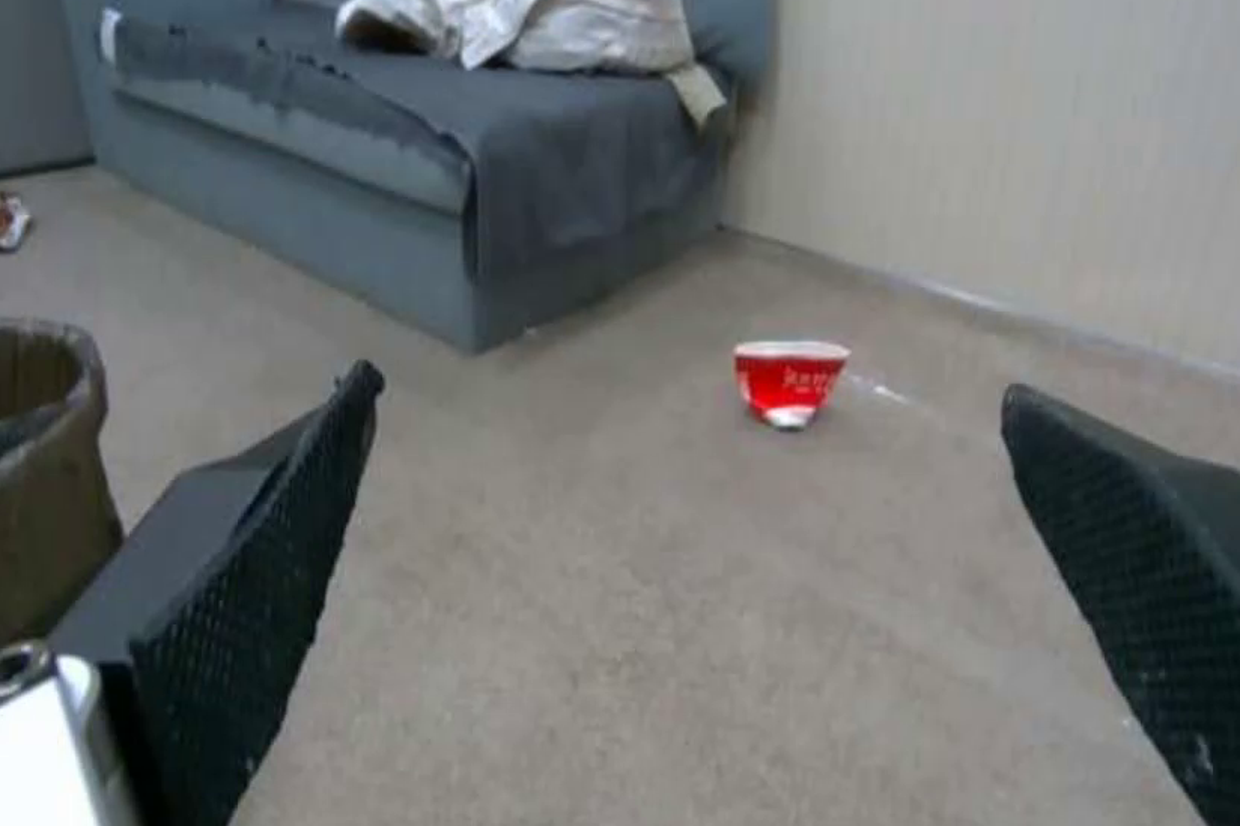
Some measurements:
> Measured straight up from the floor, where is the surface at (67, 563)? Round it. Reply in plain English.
Its height is 0.17 m.
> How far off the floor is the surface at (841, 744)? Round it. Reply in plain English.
Its height is 0.00 m.
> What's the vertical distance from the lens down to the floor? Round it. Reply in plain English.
It's 0.45 m up.
